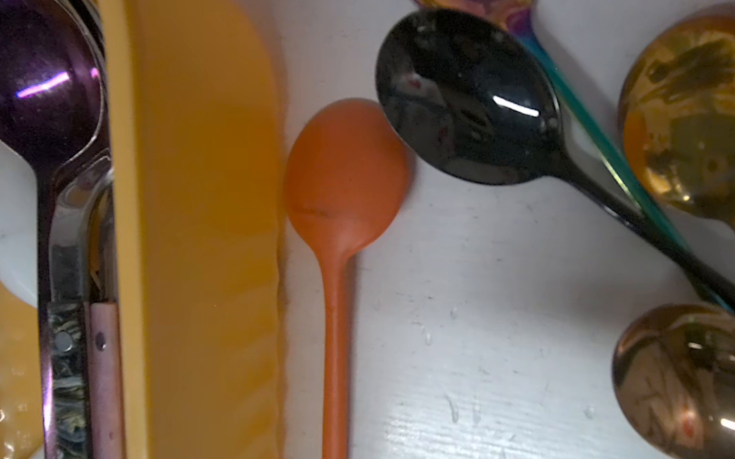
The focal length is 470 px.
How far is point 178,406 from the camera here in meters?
0.119

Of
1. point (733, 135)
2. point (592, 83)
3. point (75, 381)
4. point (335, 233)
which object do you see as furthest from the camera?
point (75, 381)

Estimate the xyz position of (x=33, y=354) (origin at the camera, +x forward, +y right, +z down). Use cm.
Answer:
(22.5, -13.5, 5.0)

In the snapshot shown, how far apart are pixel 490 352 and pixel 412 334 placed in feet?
0.087

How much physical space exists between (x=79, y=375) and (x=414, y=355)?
0.105m

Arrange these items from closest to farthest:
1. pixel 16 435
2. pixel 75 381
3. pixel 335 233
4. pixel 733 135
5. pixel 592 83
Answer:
1. pixel 733 135
2. pixel 592 83
3. pixel 335 233
4. pixel 75 381
5. pixel 16 435

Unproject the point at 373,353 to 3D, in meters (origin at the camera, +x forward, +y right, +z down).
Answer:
(0.158, 0.003, 0.039)

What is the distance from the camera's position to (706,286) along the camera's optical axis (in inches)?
4.23

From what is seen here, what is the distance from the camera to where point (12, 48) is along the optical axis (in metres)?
0.161

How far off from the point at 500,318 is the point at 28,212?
0.161 m

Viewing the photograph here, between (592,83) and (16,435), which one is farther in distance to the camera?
(16,435)

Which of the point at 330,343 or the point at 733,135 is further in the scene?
the point at 330,343

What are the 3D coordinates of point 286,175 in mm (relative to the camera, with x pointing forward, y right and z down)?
(155, -23, -15)

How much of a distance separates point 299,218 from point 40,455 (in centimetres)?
15.0

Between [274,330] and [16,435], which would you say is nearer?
[274,330]

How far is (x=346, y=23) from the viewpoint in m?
0.153

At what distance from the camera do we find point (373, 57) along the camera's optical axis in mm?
150

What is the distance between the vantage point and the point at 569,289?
5.04 inches

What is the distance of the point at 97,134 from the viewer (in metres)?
0.164

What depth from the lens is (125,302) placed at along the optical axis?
10.8 centimetres

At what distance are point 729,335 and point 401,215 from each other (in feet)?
0.316

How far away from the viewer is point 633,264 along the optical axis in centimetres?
12.0

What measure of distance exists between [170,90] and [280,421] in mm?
111
